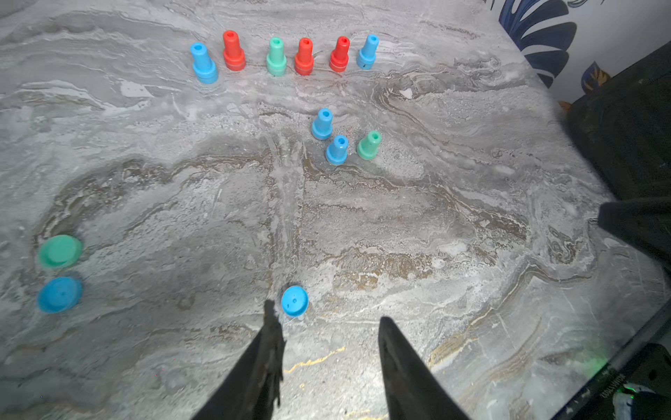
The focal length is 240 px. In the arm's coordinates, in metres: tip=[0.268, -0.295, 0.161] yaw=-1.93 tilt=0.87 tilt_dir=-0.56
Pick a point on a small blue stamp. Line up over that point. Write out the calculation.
Small blue stamp: at (294, 300)
Going straight down, the gripper lands at: (297, 311)
Gap right in the image: about -0.004 m
Gap up in the image: about 0.009 m
Image right, in the arm's axes = (cos(yaw), sin(yaw)) = (cos(-1.93), sin(-1.93)) = (-0.352, -0.936)
Image up, in the arm's axes = (-sin(yaw), cos(yaw)) = (0.936, -0.352)
Move = gap right * image right + gap up * image up = -0.004 * (-0.352, -0.936) + 0.009 * (0.936, -0.352) = (0.010, 0.001) m
Goal = tip + move = (0.268, -0.295) + (0.010, 0.001) = (0.278, -0.294) m
Distance to move = sqrt(0.010^2 + 0.001^2) = 0.010 m
Lined up already (within 0.02 m)? 0.010 < 0.02, so yes
